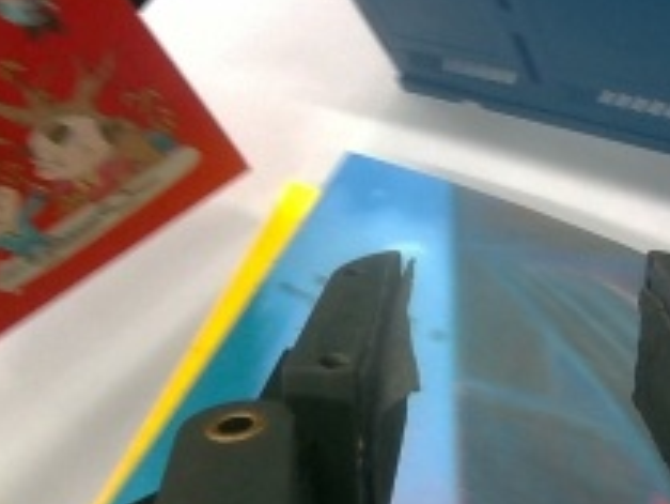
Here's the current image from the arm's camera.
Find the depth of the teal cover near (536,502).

approximately 17.2 cm

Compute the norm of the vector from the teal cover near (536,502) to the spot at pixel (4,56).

approximately 21.2 cm

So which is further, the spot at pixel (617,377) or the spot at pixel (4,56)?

the spot at pixel (4,56)

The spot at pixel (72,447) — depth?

approximately 31.8 cm

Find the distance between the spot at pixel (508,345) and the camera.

approximately 19.4 cm

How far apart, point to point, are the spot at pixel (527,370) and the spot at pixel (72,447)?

approximately 21.4 cm

